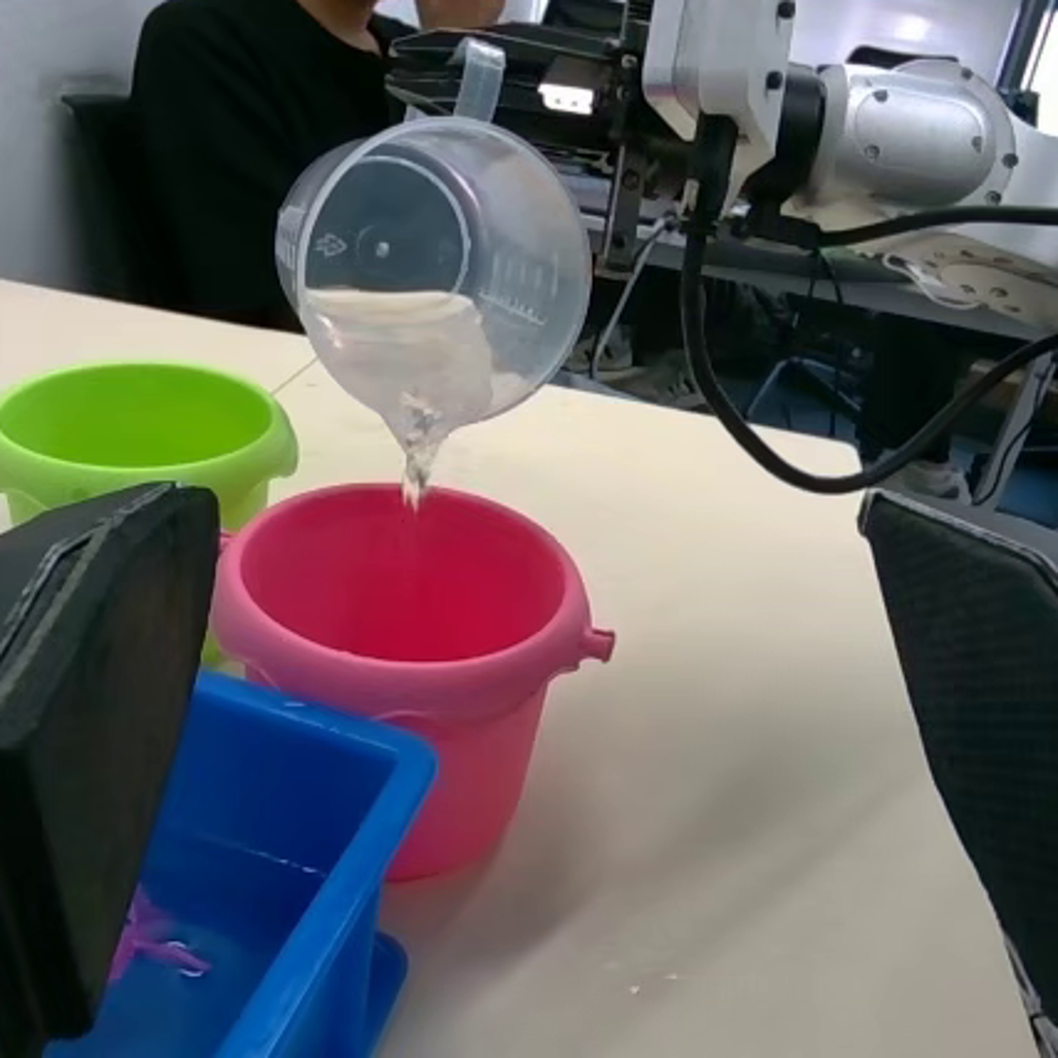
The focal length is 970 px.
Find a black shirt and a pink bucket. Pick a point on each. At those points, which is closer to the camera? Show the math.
Black shirt: pixel (251, 90), depth ≈ 94.0 cm
Pink bucket: pixel (432, 623), depth ≈ 37.1 cm
Compare the depths: 37.1 < 94.0
Closer to the camera: pink bucket
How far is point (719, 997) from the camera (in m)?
0.30
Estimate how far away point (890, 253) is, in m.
0.36
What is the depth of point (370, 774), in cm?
25.6
